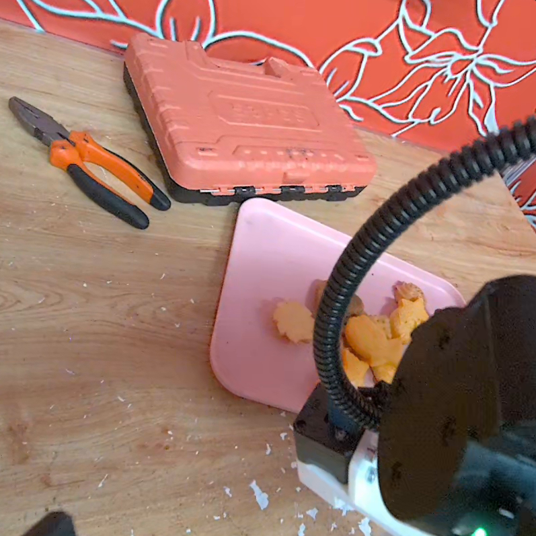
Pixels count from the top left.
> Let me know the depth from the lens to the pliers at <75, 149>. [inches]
16.0 in, roughly.
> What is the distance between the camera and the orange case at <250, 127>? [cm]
I'd estimate 47.9 cm.
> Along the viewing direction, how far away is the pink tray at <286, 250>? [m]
It's about 0.483 m away.
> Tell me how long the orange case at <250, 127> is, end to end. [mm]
Approximately 262 mm.
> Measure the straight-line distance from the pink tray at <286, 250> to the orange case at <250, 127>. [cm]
roughly 12.8 cm
